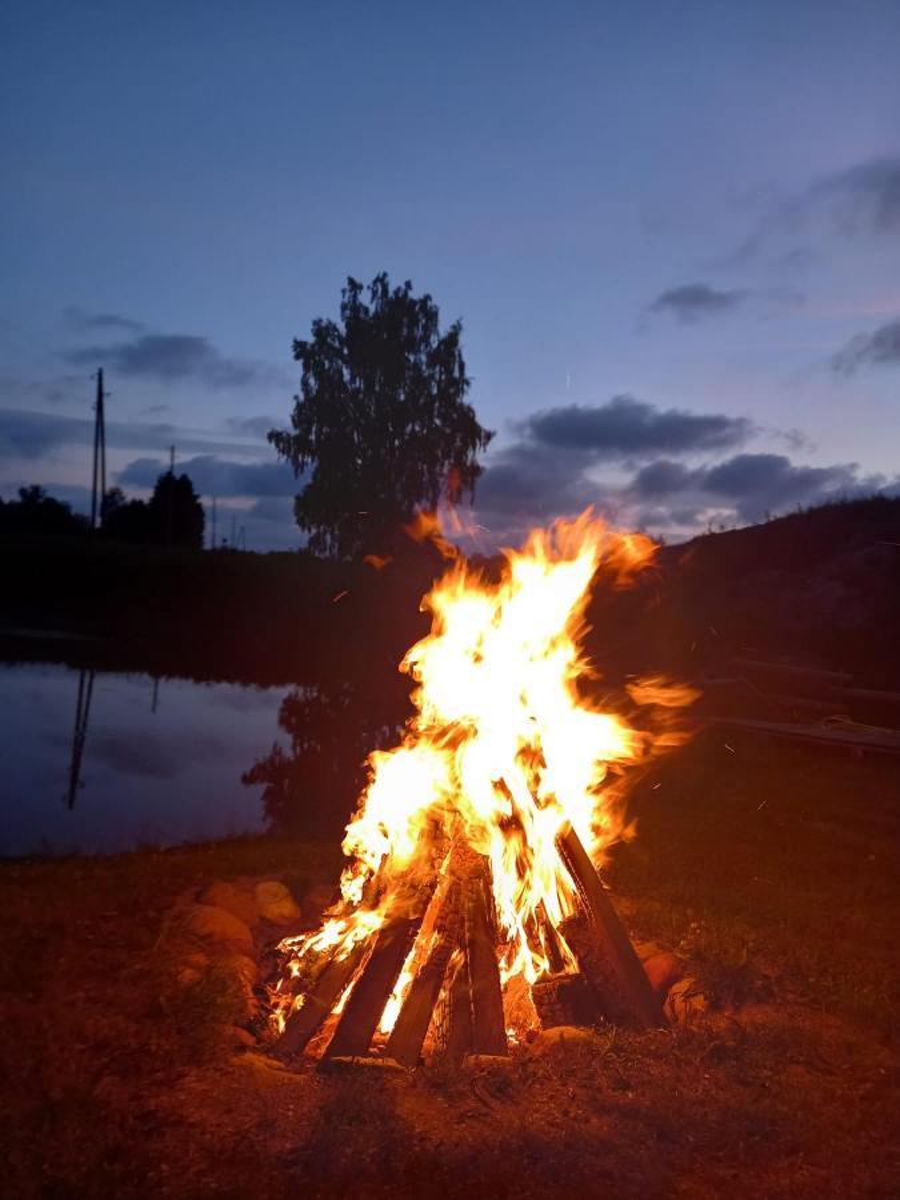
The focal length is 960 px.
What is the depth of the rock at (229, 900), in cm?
597.3
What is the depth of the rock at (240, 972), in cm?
499.8
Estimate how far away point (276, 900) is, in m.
6.016
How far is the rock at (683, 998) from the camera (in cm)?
477.0
